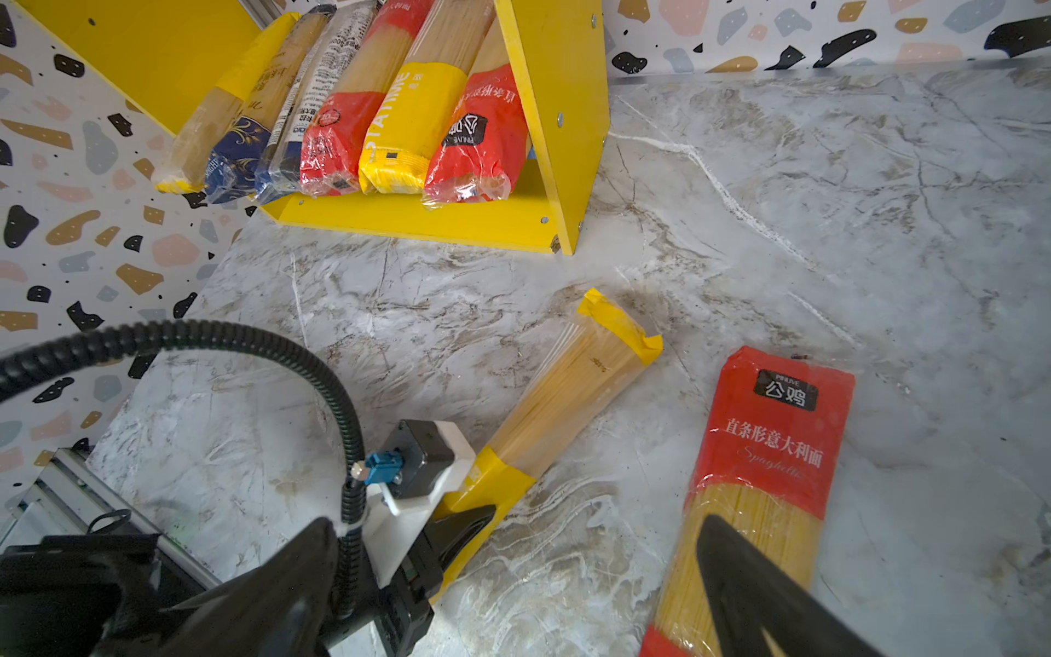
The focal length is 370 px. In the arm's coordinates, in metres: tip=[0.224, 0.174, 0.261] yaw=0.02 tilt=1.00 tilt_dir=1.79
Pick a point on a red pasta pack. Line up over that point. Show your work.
Red pasta pack: at (768, 455)
Spot straight below the gripper: (605, 538)
Error right in the image: about 0.125 m
Error up in the image: about 0.047 m
Image right, in the arm's axes = (cos(yaw), sin(yaw)) = (cos(0.02), sin(0.02)) = (1.000, 0.020)
Image up, in the arm's axes = (-sin(yaw), cos(yaw)) = (-0.020, 1.000)
Move = error right * image right + error up * image up = 0.125 * (1.000, 0.020) + 0.047 * (-0.020, 1.000) = (0.124, 0.050) m
Goal = tip + move = (0.224, 0.174) + (0.124, 0.050) = (0.348, 0.224) m
Distance to move = sqrt(0.124^2 + 0.050^2) = 0.134 m
Lined up already (within 0.02 m)? 0.134 >= 0.02, so no
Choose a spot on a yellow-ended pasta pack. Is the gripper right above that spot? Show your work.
Yellow-ended pasta pack: at (569, 392)
Spot straight below the gripper: (605, 538)
Error right in the image: about -0.013 m
Error up in the image: about 0.099 m
Image right, in the arm's axes = (cos(yaw), sin(yaw)) = (cos(0.02), sin(0.02)) = (1.000, 0.020)
Image up, in the arm's axes = (-sin(yaw), cos(yaw)) = (-0.020, 1.000)
Move = error right * image right + error up * image up = -0.013 * (1.000, 0.020) + 0.099 * (-0.020, 1.000) = (-0.015, 0.099) m
Goal = tip + move = (0.224, 0.174) + (-0.015, 0.099) = (0.209, 0.273) m
Distance to move = sqrt((-0.015)^2 + 0.099^2) = 0.100 m
Lined up (within 0.02 m)? 0.100 >= 0.02, so no
